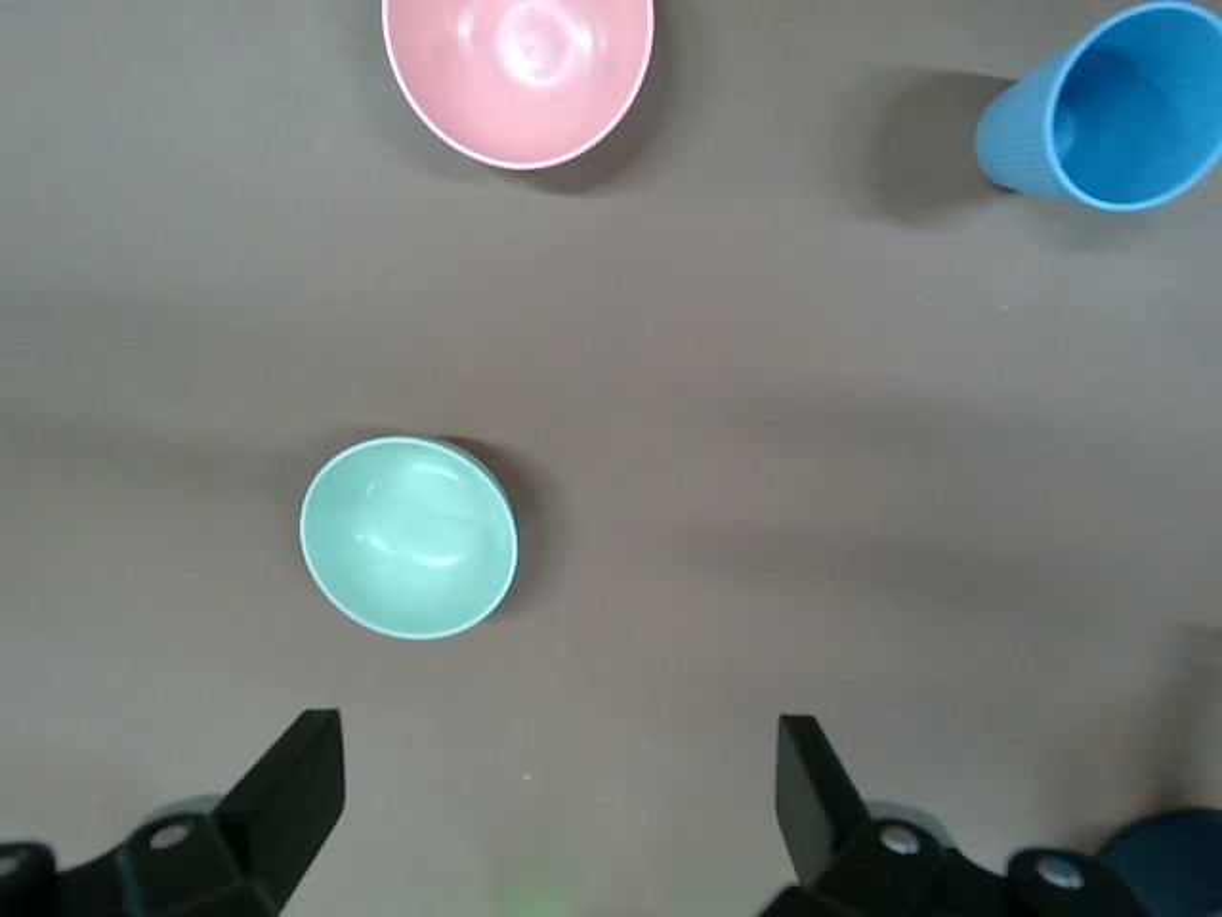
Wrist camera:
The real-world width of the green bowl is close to 5.2 inches.
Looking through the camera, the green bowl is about 19.8 inches away.
